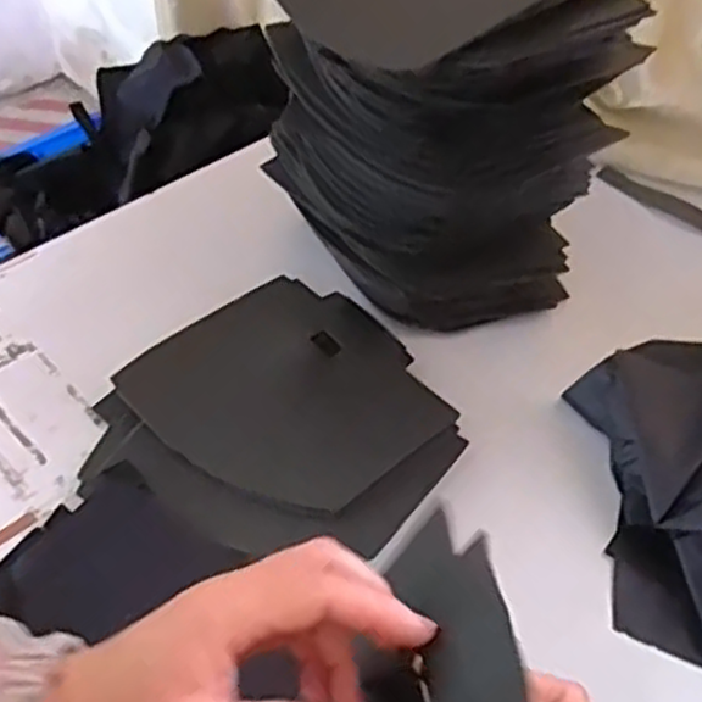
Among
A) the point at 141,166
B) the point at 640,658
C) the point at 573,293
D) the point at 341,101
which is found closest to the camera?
the point at 640,658

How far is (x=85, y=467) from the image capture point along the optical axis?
0.660m

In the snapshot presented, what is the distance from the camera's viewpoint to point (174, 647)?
316 millimetres

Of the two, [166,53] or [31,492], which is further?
[166,53]

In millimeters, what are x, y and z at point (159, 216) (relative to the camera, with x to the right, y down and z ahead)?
(-183, -130, 843)

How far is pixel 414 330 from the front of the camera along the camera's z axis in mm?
740

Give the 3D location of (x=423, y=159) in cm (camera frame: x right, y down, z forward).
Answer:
(5.6, -14.8, 66.3)

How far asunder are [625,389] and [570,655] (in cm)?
20.5

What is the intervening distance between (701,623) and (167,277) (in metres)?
0.507

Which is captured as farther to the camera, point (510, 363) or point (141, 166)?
point (141, 166)

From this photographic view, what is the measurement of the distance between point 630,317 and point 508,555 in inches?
11.07

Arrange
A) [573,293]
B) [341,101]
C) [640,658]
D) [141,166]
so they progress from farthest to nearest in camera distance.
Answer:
1. [141,166]
2. [573,293]
3. [341,101]
4. [640,658]

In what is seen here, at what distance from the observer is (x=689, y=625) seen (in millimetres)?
574

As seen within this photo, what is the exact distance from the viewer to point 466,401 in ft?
2.237

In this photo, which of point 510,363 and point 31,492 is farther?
point 510,363

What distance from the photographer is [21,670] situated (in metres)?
0.327

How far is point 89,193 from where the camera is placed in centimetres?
112.2

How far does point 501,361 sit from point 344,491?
0.192 m

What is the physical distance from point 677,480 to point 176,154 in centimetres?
82.8

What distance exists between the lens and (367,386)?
688 millimetres

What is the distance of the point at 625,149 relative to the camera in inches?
35.90

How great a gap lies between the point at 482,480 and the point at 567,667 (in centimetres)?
14.3

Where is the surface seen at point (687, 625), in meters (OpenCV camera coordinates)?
(0.227, 0.185, 0.574)
